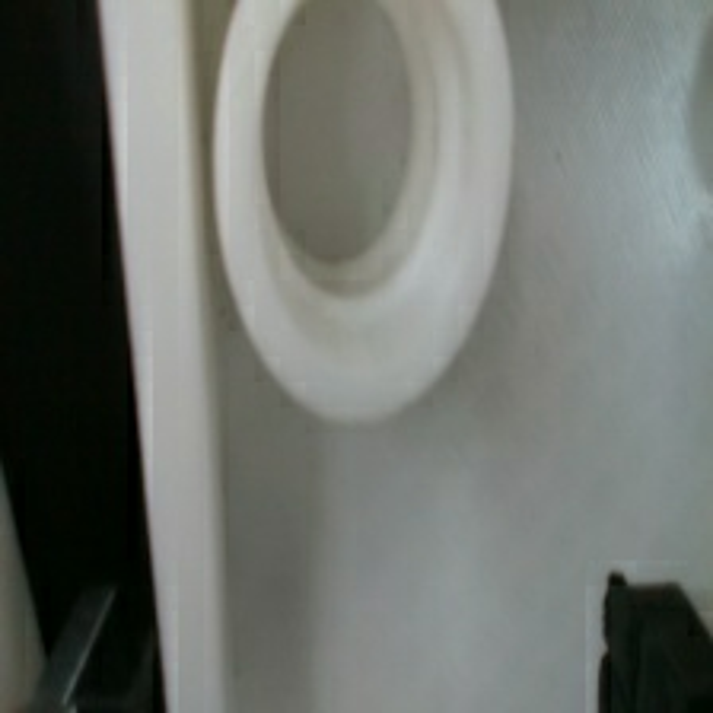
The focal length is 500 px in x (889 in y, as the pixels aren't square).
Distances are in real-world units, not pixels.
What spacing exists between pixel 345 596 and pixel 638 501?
6.8cm

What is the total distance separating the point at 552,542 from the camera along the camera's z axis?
112mm

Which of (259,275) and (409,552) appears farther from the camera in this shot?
(409,552)

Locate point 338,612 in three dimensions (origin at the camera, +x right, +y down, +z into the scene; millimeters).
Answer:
(-5, 30, 101)

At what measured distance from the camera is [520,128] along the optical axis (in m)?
0.09

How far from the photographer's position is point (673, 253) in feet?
0.34

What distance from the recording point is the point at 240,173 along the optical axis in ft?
0.24

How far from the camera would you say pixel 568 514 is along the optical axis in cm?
11.1

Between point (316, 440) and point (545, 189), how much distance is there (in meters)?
0.05

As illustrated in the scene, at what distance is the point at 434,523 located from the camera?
103 millimetres

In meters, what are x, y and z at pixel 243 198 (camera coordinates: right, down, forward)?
(-0.017, -0.012, 0.072)

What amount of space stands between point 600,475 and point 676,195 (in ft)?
0.12

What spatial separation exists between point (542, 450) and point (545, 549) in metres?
0.01

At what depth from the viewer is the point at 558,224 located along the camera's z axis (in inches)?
3.79

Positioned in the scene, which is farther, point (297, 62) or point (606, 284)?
point (606, 284)

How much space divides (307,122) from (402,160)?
0.67 inches

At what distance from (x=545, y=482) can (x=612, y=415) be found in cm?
1.7

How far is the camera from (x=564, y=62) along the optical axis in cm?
9.0

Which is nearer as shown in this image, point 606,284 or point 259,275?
point 259,275

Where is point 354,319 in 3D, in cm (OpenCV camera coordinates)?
(-0.1, -0.3, 8.6)

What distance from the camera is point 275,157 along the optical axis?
8.2 cm
